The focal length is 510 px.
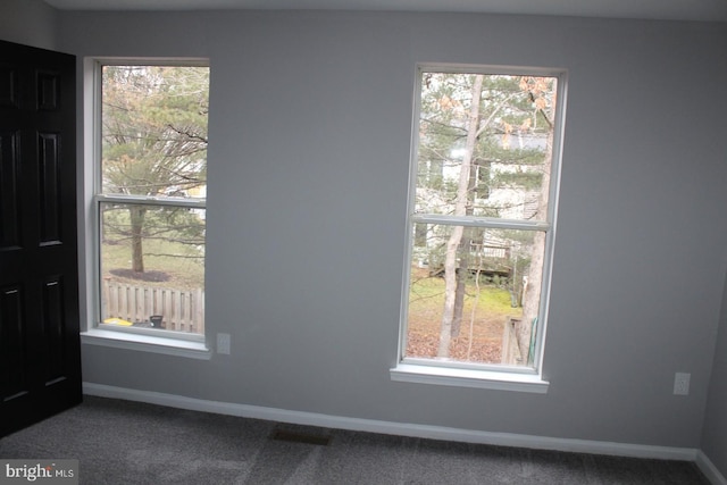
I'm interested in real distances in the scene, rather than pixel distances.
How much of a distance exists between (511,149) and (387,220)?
2.49 feet

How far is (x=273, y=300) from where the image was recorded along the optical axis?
293 cm

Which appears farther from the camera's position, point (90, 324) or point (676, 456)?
point (90, 324)

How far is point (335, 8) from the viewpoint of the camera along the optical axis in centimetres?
265

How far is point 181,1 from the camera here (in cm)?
270

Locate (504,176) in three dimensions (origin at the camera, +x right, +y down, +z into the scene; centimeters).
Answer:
(76, -35, 275)

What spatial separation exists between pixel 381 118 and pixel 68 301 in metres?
2.08

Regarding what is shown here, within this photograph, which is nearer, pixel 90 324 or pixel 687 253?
pixel 687 253

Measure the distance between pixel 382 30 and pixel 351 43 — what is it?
17 centimetres

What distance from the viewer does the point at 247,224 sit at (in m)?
2.90

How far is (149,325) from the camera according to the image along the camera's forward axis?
3.24 meters

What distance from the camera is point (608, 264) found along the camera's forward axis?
265 centimetres

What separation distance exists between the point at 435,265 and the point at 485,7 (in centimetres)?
134

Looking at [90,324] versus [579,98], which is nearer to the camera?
[579,98]

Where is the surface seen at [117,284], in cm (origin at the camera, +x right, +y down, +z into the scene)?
(-155, 26, 323)

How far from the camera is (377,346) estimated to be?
9.38ft

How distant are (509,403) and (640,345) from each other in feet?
2.43

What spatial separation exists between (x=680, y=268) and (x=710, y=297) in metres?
0.21

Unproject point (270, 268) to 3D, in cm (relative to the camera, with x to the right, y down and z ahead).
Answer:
(-53, 15, 291)

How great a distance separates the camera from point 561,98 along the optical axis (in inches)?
105

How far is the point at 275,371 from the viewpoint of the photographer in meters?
2.97
